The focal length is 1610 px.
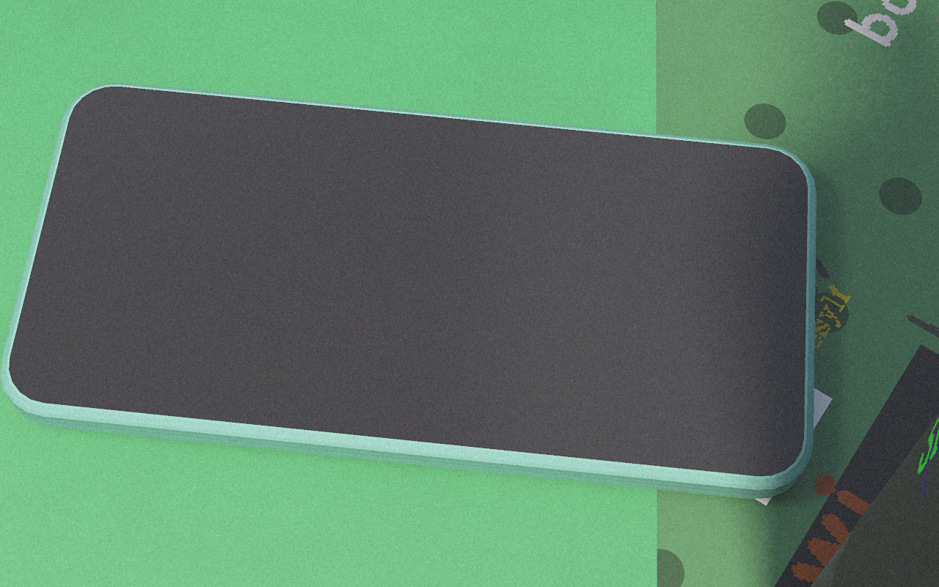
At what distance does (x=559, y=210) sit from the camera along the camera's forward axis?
307 mm

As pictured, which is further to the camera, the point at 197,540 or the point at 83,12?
the point at 83,12

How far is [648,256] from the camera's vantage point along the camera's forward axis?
30.3 cm

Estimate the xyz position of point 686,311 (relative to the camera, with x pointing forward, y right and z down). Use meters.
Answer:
(0.298, 0.040, 0.003)

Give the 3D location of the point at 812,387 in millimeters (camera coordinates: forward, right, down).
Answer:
(293, 62, 17)

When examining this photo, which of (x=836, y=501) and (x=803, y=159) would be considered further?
(x=803, y=159)

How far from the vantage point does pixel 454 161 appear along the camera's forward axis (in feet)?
1.020

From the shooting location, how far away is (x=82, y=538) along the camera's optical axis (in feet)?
0.939

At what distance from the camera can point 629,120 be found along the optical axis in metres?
0.325

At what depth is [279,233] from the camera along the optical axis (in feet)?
0.997

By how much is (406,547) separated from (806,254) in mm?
93

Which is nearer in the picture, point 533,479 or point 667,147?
point 533,479

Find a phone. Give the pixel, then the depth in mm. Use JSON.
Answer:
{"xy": [422, 290], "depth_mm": 299}

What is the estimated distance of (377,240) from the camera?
303 mm

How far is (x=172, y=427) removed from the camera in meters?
0.288

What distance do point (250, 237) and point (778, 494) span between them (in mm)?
108
